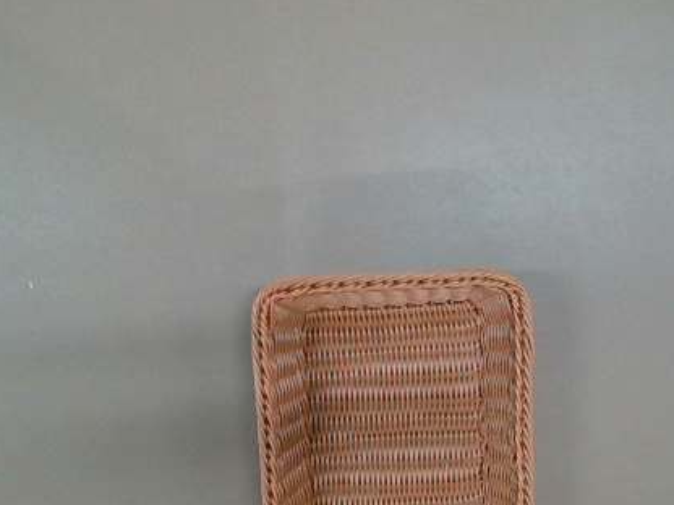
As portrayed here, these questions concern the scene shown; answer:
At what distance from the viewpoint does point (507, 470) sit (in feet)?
1.798

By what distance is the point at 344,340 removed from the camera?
1.955 feet

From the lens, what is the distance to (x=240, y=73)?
606 millimetres

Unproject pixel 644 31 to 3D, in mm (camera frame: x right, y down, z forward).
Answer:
(283, -204, 563)

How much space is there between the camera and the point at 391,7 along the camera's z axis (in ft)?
1.933

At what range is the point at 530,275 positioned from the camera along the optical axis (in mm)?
580

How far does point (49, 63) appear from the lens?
625 millimetres

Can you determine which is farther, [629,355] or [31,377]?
[31,377]

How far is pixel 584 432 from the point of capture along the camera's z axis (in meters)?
0.577

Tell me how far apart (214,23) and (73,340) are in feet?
1.075

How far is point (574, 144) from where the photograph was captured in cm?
57.3

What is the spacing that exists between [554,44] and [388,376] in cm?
34.6

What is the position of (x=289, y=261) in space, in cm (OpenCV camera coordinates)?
(-4.4, 0.9, 60.5)

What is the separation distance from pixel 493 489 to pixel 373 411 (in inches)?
5.43

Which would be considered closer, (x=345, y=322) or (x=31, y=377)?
(x=345, y=322)

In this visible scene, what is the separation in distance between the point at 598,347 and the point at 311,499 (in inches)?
12.42

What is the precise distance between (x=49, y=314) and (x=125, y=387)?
10.0cm

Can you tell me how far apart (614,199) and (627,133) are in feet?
0.205

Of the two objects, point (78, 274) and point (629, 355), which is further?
point (78, 274)

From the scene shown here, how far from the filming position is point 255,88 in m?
0.605

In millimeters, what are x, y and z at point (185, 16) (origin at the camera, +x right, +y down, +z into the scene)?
(-136, -214, 610)
